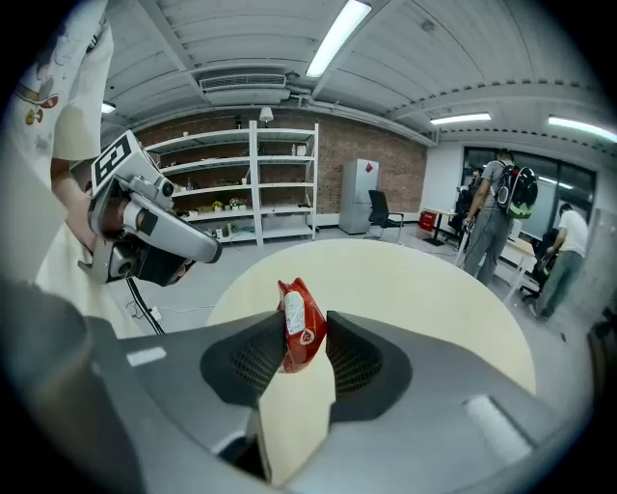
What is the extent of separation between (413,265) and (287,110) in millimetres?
3232

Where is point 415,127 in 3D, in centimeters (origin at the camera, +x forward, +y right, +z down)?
(286.2, 293.9, -310.8)

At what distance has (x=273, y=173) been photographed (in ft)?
8.563

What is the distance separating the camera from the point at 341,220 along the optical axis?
3.212 metres

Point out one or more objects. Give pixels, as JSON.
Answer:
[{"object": "single red wrapper", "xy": [301, 325]}]

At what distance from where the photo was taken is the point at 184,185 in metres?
2.142

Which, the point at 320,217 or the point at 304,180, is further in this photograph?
the point at 320,217

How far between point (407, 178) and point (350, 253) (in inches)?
168.42

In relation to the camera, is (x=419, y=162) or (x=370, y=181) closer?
(x=370, y=181)

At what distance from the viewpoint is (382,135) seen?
2.890m

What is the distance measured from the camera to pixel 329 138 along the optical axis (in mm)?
2656

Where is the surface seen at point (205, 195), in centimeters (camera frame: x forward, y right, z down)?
(231.9, -194.3, -84.0)

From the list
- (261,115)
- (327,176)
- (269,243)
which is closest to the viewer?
(261,115)

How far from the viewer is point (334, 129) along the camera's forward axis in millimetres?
2604

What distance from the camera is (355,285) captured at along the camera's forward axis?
45.4 cm

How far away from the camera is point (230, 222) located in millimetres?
2668

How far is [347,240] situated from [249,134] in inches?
82.42

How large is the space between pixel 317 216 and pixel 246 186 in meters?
1.676
